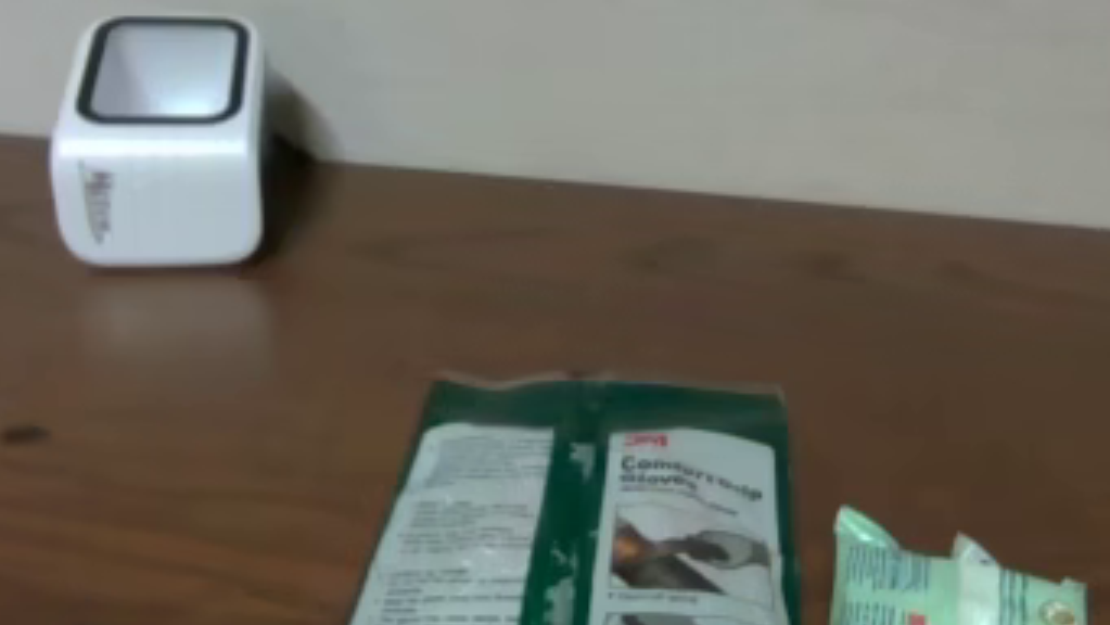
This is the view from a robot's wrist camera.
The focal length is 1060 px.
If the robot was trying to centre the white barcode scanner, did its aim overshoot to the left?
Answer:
No.
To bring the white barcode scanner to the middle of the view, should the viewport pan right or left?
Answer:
Left.
